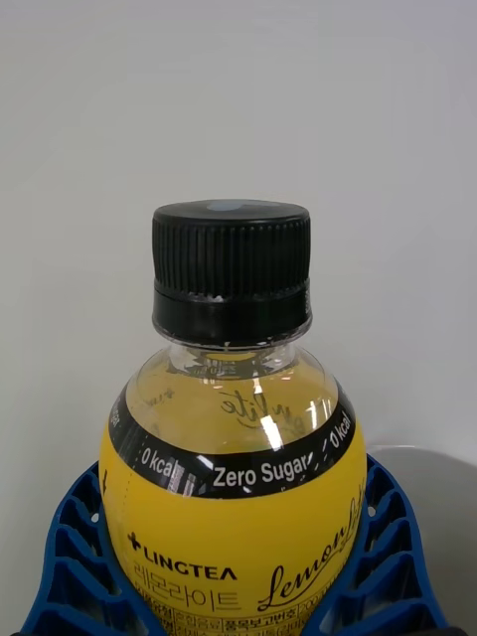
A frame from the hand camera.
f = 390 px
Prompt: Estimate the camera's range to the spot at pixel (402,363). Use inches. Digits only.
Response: 14.5

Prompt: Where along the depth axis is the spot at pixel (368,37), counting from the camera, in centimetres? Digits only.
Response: 24.4

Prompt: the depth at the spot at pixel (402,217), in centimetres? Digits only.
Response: 30.9

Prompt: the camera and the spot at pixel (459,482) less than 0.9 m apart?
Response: Yep

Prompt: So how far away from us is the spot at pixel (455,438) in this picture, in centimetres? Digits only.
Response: 40.1

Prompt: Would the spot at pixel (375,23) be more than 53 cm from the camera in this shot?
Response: Nope

